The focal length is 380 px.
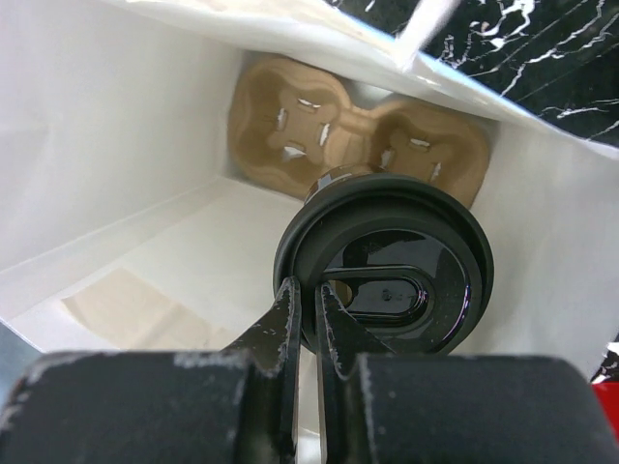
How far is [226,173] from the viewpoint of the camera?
354mm

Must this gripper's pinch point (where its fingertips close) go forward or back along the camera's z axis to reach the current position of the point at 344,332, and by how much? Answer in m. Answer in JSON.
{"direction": "back", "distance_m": 0.059}

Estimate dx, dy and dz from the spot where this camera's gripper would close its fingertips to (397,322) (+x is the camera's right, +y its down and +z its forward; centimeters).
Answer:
(3.6, 1.6, 0.6)

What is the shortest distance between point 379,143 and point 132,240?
7.75 inches

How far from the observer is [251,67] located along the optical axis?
31.6 centimetres

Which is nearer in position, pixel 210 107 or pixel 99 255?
pixel 99 255

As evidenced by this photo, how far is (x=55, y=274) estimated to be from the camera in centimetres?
18.3

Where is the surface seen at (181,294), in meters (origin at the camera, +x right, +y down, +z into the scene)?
(-0.070, 0.031, 0.201)

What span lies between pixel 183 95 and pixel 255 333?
22.1 cm

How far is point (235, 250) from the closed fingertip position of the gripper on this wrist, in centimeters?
11.6

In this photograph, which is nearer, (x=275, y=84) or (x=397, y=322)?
(x=397, y=322)

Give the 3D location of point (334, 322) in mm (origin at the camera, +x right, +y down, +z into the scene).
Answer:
(5, 22, 97)

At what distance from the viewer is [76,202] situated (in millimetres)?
206

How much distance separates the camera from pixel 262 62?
31.1 cm

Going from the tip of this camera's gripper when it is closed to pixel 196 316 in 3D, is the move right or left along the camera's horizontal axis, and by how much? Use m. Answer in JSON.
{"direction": "left", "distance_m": 0.057}

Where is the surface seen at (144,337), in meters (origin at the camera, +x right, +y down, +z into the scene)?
(-0.075, 0.045, 0.167)

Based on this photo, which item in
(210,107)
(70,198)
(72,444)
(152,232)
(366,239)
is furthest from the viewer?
(210,107)

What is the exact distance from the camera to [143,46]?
0.204m

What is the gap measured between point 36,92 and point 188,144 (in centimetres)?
13.2

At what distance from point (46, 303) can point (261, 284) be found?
109 mm

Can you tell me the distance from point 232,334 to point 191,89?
177mm

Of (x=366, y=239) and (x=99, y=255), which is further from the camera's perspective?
(x=99, y=255)

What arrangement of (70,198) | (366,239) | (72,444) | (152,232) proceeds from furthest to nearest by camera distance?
(152,232) > (70,198) > (366,239) > (72,444)

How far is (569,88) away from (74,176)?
356 millimetres

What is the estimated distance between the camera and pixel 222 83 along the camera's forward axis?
307 millimetres

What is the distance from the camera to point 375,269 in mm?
145

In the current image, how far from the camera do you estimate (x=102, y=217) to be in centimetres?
22.5
